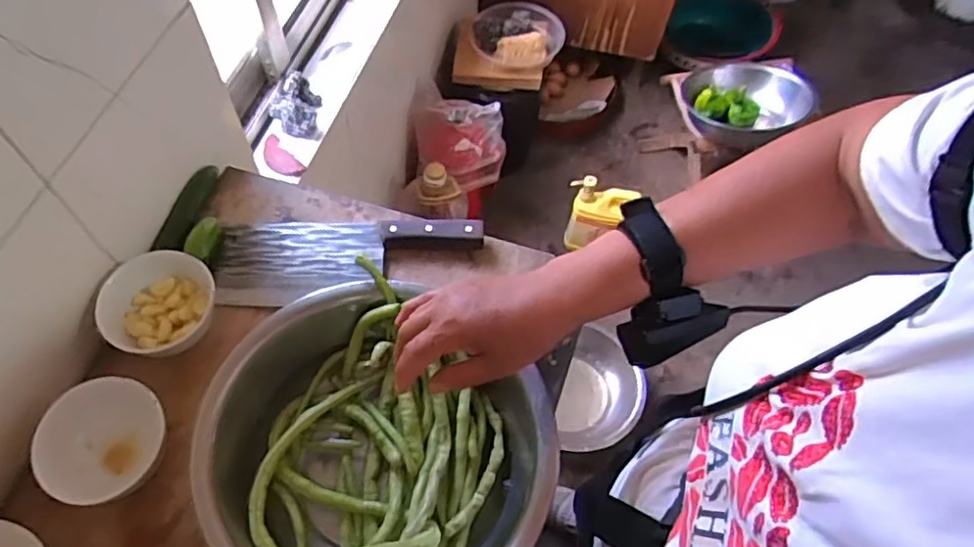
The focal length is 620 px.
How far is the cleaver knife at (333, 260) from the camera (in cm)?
66.3
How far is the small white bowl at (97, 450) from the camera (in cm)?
55.0
